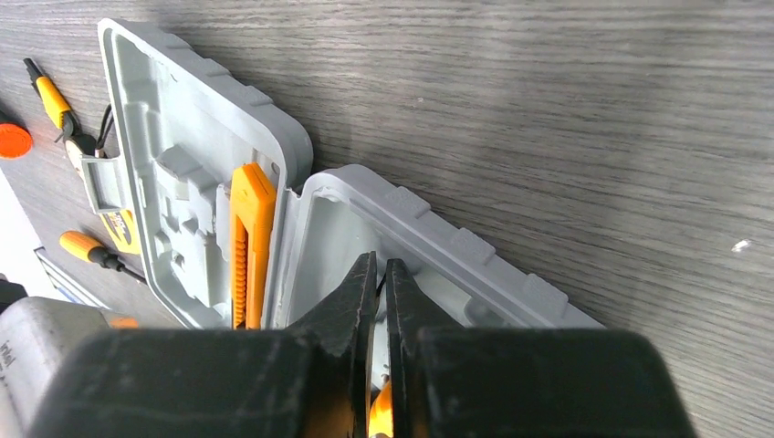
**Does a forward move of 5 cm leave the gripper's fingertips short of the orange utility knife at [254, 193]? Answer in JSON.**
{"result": false}

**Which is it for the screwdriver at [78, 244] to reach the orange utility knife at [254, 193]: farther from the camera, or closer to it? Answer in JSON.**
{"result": "closer"}

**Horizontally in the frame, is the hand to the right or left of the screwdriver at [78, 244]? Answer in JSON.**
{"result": "right"}

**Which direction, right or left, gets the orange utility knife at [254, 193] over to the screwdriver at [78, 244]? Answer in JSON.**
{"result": "left"}

